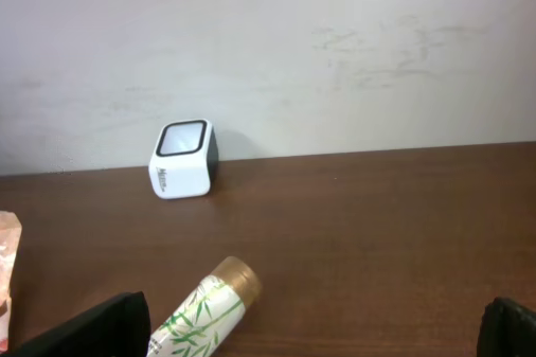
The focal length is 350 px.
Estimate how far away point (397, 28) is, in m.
0.527
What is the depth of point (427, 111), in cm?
58.7
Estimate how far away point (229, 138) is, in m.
0.635
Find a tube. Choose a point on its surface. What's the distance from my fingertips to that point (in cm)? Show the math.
Where the fingertips would meet: pixel (307, 316), depth ≈ 9.5 cm
Tube: pixel (200, 317), depth ≈ 27.2 cm
Forward = object depth − fingertip depth = 27.2 − 9.5 = 17.7 cm
Right of the fingertips ≈ -8.5 cm
Down from the fingertips ≈ 6.6 cm
Straight-line distance = √(forward² + right² + down²) = √(17.7² + (-8.5)² + 6.6²) = 20.7 cm
